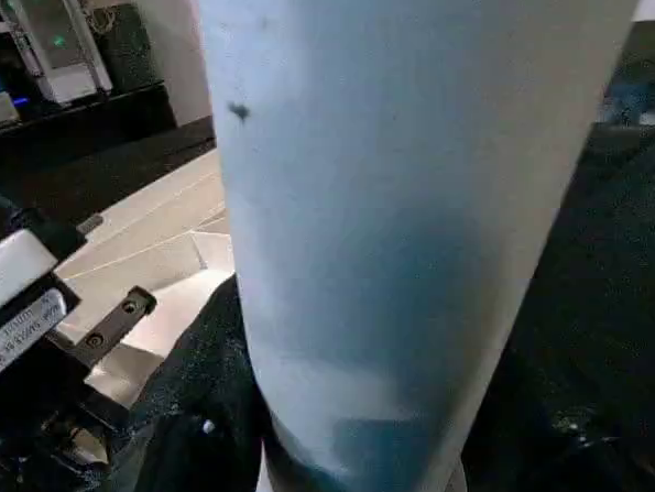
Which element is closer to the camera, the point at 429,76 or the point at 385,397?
the point at 429,76

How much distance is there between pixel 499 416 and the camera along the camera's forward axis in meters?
0.08

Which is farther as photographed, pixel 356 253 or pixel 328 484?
pixel 328 484

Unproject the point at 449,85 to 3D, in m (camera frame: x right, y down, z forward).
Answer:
(0.011, -0.014, 0.039)

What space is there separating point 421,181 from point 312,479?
0.06 meters

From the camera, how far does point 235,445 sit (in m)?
0.07

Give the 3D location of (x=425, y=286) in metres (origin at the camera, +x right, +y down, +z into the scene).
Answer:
(0.011, 0.005, 0.051)

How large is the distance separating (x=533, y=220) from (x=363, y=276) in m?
0.02

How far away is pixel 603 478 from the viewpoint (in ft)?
0.19

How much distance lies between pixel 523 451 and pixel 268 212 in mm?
58

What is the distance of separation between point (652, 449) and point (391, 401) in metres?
0.20

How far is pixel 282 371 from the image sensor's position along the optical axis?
0.07 metres

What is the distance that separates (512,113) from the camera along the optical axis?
0.04m

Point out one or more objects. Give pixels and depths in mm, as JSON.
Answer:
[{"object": "leg", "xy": [411, 220], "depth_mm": 46}]

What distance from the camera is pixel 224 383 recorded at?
0.228 feet

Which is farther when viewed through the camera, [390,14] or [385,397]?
[385,397]

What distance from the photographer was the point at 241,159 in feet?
0.16

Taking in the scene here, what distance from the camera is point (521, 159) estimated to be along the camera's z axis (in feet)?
0.14
